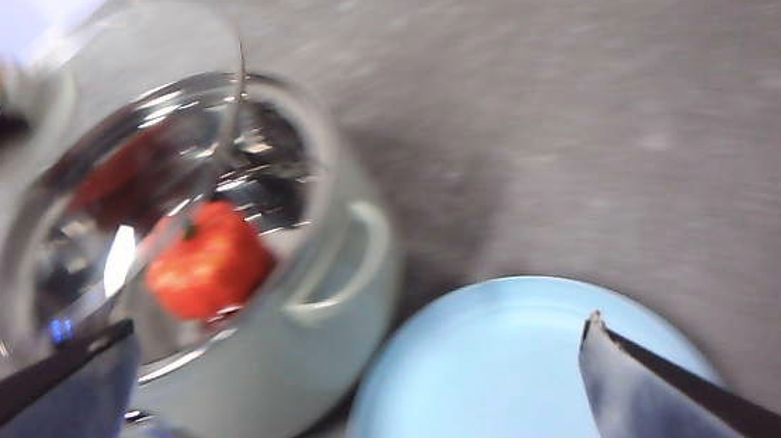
Are your fingers closer to the steamer at <315, 334> or the plate at <492, 420>?
Answer:
steamer
Along the approach direction, how far is the orange-red pumpkin at <204, 261> past the fingertips (inches)? Number only.
Answer:
9.1
Measure how far the raised lid at <114, 132> is from the gripper's fingertips. Use inches. Number only.
Answer:
14.2
